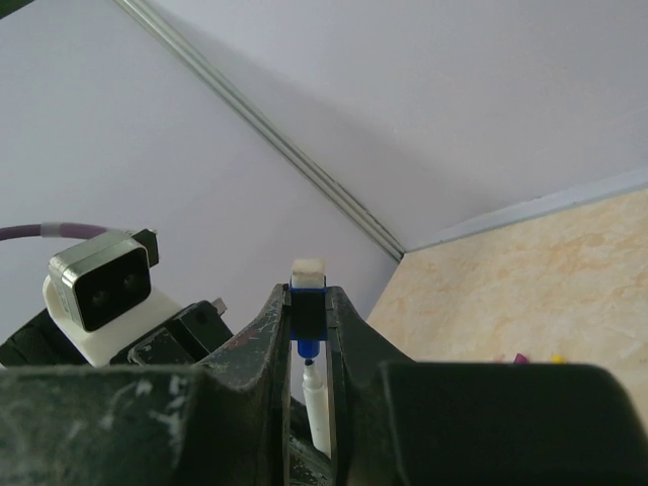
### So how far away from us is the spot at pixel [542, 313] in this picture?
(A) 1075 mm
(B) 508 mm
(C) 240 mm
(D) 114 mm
B

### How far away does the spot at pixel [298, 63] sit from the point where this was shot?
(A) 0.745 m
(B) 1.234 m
A

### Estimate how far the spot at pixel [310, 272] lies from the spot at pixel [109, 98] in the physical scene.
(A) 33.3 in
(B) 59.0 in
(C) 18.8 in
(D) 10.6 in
A

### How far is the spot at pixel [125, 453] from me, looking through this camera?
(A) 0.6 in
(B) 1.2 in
B

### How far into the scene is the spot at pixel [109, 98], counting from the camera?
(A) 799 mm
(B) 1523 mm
A

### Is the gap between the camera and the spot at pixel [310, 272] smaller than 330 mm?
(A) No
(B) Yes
B

